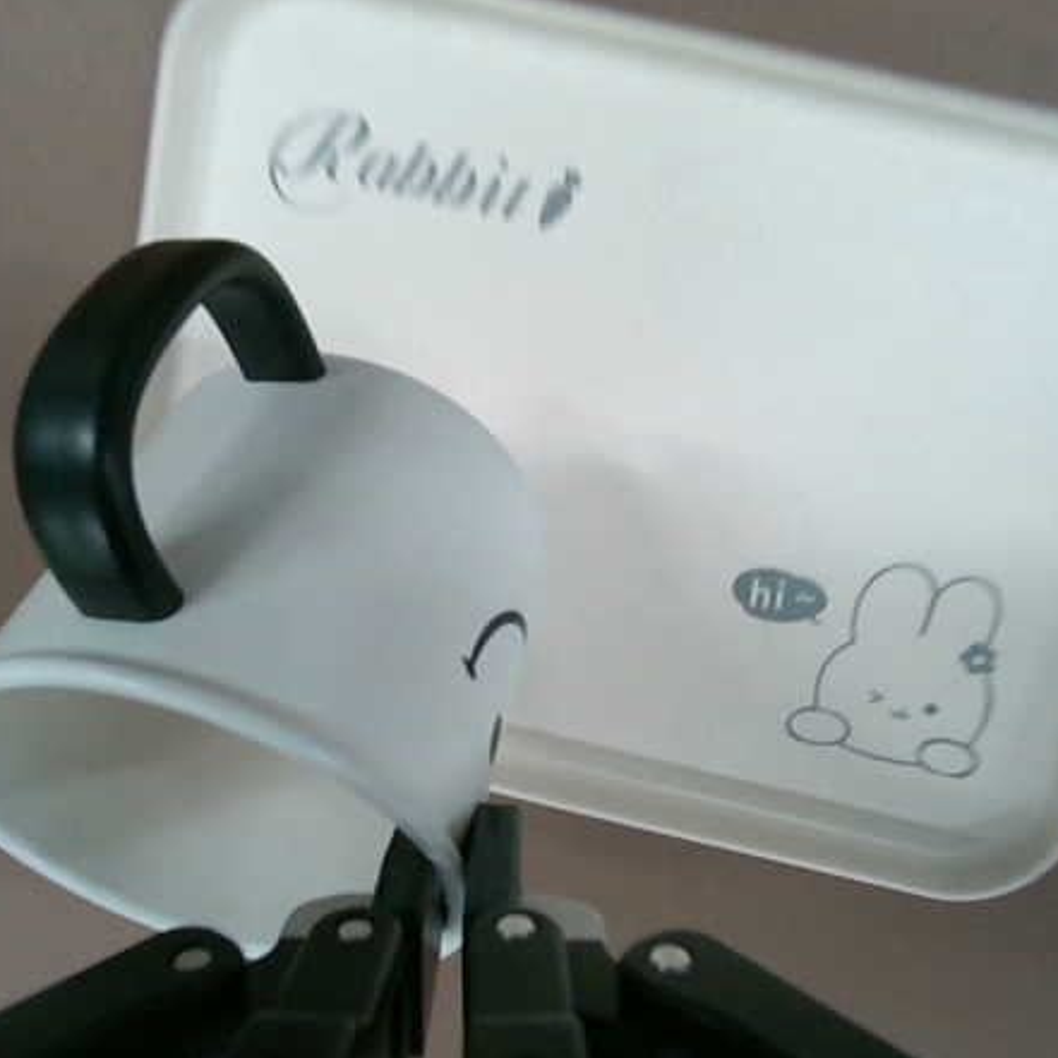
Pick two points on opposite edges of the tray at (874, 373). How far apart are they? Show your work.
Actual size ≈ 22.6 cm
Edges: (583, 812), (755, 47)
Size in pixels = √((755 − 583)² + (812 − 47)²) = 784 px
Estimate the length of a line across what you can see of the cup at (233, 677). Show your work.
Actual size ≈ 11.4 cm
Edges: (151, 924), (341, 357)
Size in pixels = √((341 − 151)² + (924 − 357)²) = 598 px
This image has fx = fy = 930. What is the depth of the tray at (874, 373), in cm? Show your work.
Depth = focal length × actual size ÷ size in pixels = 930 × 22.6 ÷ 784 = 26.8 cm
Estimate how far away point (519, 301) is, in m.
0.262
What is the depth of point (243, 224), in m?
0.263
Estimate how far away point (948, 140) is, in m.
0.244
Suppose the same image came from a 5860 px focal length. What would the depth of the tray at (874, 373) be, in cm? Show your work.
Depth = focal length × actual size ÷ size in pixels = 5860 × 22.6 ÷ 784 = 168.9 cm
